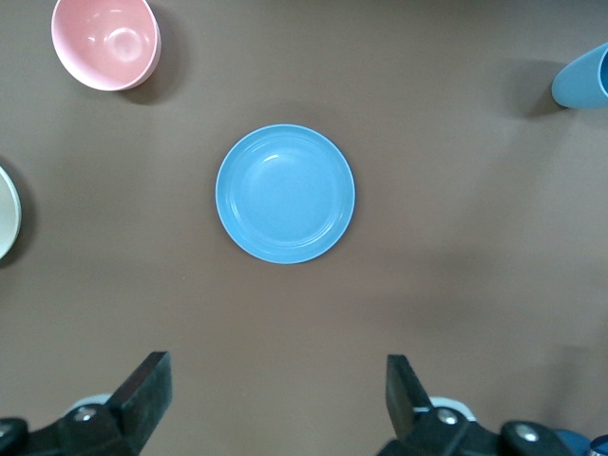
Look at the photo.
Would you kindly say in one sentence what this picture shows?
The picture shows a few pieces of colourful tableware spread out on a plain surface, with a dark gripper at the bottom edge.

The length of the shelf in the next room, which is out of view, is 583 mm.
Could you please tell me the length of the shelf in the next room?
The shelf in the next room is 583 mm long.

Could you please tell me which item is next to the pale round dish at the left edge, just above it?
The pink bowl.

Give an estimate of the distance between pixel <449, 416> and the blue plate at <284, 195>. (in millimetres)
~459 mm

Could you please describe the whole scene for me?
A blue plate lies on a smooth grey-brown surface, with a pink bowl at the upper left and a blue cup-like object at the upper right. Part of a pale, round dish shows at the left edge. Two dark gripper fingers reach in from the bottom of the view.

